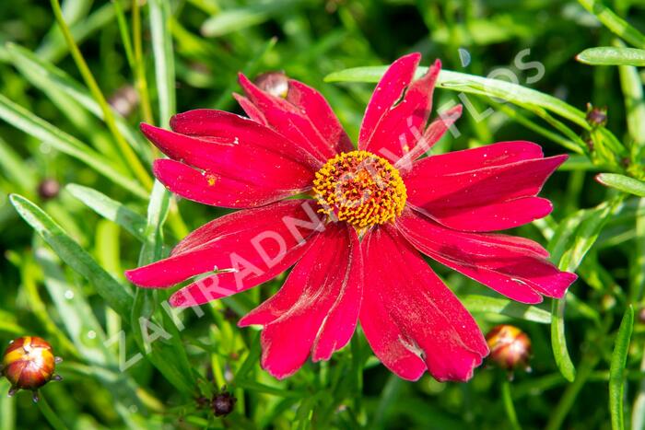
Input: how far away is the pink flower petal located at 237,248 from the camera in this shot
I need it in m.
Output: 0.129m
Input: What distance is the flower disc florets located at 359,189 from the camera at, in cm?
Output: 13.7cm
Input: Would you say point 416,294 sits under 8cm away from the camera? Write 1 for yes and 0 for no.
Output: 0
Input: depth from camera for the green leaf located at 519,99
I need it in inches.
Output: 5.4in
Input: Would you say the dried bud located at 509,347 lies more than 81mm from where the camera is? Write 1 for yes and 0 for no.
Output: 1
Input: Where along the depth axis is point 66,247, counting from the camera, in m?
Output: 0.138m
